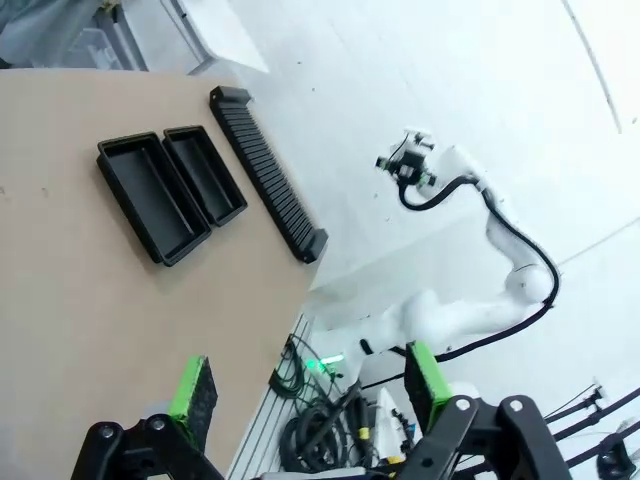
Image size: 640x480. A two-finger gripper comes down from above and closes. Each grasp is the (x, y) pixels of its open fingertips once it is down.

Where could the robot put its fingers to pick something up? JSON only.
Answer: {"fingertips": [[126, 243], [143, 213]]}

